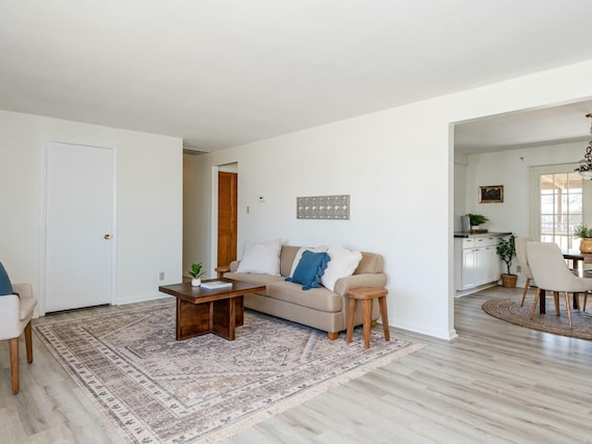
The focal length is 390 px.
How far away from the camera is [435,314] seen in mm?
3779

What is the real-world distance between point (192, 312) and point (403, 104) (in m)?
2.95

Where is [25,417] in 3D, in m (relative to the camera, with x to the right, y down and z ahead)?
(-1.54, 1.11, 2.18)

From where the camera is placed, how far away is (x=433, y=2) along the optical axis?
2064 millimetres

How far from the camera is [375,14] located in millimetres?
2181

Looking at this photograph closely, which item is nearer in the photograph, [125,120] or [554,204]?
[125,120]

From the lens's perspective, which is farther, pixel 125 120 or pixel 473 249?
pixel 473 249

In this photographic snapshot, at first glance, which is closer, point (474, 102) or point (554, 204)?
point (474, 102)

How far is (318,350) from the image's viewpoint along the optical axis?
3308mm

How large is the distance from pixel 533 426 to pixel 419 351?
47.9 inches

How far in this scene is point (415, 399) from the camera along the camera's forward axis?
96.4 inches

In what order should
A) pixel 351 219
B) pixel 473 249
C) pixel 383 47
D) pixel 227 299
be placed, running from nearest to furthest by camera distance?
1. pixel 383 47
2. pixel 227 299
3. pixel 351 219
4. pixel 473 249

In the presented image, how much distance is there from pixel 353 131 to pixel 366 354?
250cm

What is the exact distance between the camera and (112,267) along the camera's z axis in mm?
5037

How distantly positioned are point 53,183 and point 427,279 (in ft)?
14.3

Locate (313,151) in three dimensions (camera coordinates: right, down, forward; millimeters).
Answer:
(227, -915, 4987)

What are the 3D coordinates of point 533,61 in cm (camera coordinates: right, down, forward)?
(175, -118, 286)

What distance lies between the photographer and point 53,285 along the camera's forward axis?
4.58 meters

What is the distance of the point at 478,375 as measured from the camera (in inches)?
111

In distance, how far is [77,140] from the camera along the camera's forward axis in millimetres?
4724

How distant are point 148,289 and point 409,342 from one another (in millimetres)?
3616

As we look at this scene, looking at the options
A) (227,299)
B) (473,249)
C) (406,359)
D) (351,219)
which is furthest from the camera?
(473,249)

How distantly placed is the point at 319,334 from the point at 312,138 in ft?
8.20
